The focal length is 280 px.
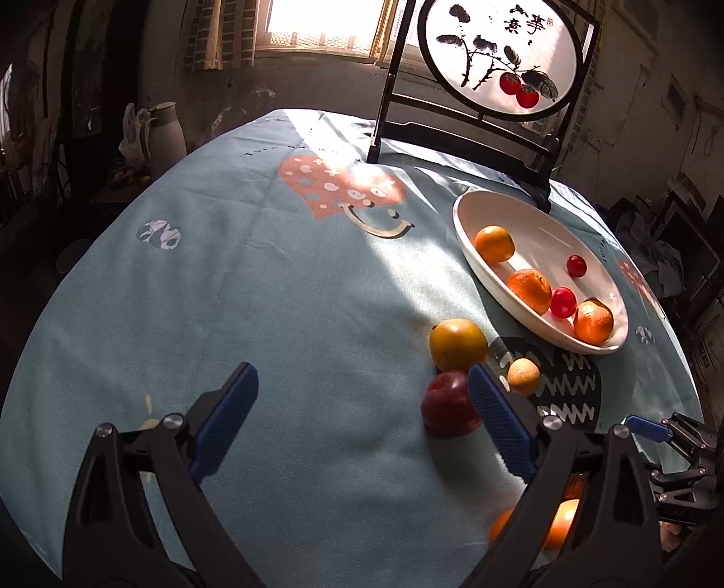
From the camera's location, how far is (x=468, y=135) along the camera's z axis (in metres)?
0.931

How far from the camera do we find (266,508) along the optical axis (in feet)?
0.328

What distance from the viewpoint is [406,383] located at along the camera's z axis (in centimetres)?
16.7

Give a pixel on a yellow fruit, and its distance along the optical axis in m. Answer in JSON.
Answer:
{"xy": [458, 345], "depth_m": 0.159}

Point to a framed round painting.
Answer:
(500, 59)

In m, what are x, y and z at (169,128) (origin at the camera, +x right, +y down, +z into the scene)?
(-0.581, -0.477, 0.585)

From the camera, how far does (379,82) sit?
0.830 metres

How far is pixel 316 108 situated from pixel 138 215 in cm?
93.1

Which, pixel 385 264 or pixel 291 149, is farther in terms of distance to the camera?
pixel 291 149

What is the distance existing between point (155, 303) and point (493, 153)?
0.553 meters

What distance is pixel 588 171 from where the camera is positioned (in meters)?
0.913

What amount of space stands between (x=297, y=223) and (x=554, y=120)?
3.369 feet

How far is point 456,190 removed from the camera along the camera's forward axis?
37.4 centimetres

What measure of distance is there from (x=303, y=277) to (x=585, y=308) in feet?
0.837

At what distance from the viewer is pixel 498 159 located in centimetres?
44.6

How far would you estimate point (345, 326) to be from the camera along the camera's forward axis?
18.6cm

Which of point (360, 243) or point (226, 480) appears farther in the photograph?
point (360, 243)

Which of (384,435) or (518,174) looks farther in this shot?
(518,174)

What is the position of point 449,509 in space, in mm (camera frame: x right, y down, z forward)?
(49, 125, 113)

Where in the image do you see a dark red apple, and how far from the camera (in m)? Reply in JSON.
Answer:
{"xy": [445, 405], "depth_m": 0.132}
